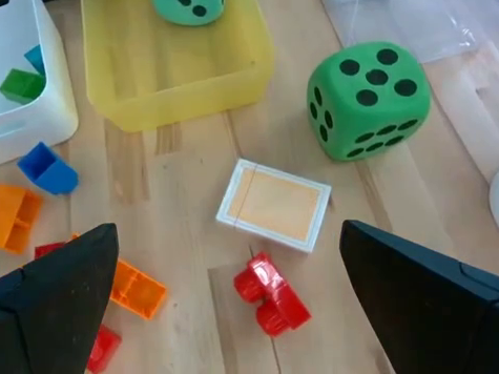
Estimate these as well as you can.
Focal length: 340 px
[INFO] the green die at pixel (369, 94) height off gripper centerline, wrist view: 2.6 cm up
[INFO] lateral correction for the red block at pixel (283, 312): 5.1 cm right
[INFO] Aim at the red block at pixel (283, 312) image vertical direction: down
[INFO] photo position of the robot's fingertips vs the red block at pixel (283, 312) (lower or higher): higher
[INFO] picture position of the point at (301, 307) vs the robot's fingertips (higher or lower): lower
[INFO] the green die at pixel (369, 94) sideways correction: 12.2 cm right
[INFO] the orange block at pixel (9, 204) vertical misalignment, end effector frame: 8.3 cm down
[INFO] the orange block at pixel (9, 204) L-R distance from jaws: 20.4 cm left
